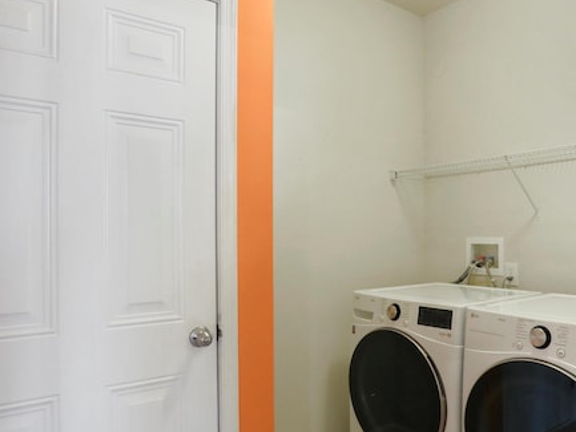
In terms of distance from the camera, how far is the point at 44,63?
1.28 m

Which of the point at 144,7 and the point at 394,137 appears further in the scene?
the point at 394,137

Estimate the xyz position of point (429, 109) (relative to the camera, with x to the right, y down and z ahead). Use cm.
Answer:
(88, -66, 281)

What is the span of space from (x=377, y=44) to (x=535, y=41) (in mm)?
856

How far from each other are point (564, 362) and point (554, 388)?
10 cm

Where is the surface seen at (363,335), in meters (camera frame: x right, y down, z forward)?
(0.34, 0.54, 2.03)

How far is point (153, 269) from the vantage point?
139cm

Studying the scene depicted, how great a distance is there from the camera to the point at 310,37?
7.99 ft

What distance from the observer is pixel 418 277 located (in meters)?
2.77

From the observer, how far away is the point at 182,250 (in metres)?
1.43

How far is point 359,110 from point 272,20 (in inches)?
42.7

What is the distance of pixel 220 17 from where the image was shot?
1523 millimetres

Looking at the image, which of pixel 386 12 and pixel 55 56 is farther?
pixel 386 12

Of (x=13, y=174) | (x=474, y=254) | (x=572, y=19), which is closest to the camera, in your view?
(x=13, y=174)

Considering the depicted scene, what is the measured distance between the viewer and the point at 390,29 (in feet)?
8.97

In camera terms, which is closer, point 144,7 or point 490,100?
point 144,7

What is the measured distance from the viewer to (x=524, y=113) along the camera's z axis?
226 cm

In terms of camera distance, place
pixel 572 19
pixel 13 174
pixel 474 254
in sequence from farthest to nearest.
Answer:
pixel 474 254 → pixel 572 19 → pixel 13 174

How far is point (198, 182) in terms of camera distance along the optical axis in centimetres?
146

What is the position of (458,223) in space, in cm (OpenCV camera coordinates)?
(100, 5, 259)

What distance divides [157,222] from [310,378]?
134 centimetres

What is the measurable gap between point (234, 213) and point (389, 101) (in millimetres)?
1588

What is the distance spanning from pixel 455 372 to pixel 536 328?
15.2 inches
